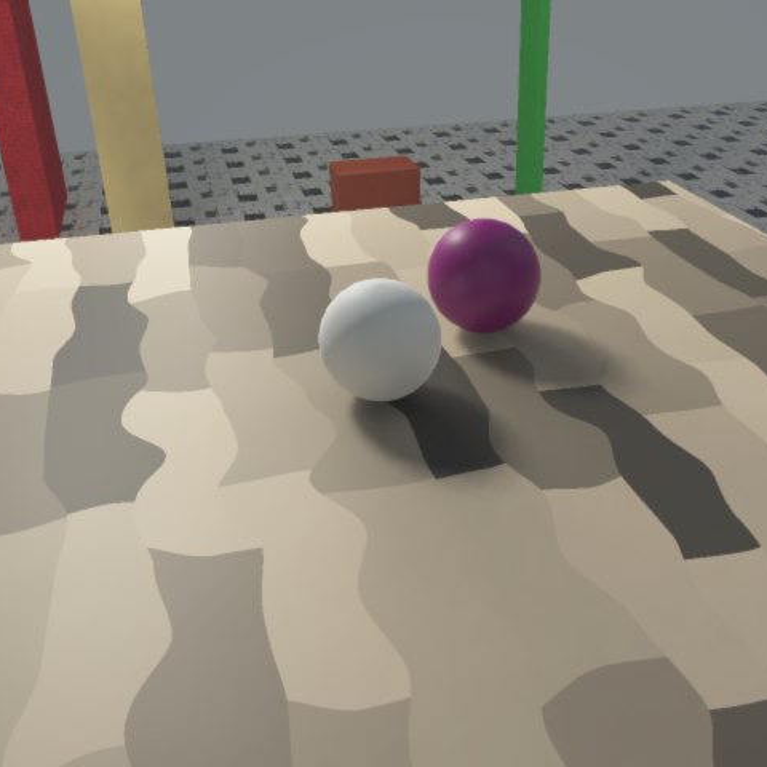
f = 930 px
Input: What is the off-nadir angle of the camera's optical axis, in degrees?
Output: 62
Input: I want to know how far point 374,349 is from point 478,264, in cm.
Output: 10.6
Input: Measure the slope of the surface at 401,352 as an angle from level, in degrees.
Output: 78
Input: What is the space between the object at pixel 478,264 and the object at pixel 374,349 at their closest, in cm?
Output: 3.7
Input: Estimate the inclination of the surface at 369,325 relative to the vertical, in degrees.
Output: 39
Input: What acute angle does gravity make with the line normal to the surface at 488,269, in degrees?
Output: 62
